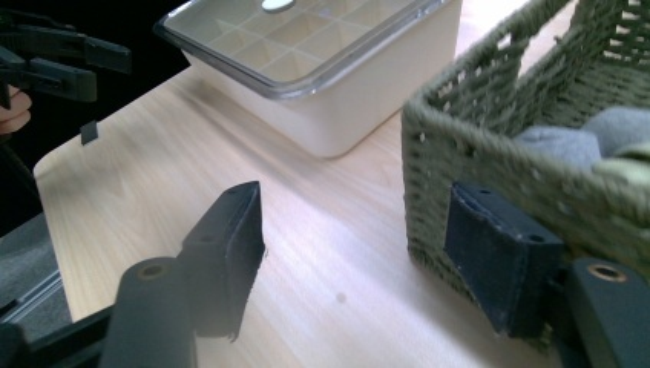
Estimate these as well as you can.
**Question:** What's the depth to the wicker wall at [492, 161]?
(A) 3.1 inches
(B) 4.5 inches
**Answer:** B

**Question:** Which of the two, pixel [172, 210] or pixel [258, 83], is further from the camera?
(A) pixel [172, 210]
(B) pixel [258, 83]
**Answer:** A

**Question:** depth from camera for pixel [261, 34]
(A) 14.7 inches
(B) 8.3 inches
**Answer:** A

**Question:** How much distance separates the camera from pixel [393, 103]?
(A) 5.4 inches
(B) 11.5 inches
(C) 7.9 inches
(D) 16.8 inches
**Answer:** B

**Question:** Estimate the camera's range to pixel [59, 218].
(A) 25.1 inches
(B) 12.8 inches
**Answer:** B

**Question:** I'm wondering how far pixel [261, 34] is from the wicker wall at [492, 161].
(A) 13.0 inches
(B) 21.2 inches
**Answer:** A

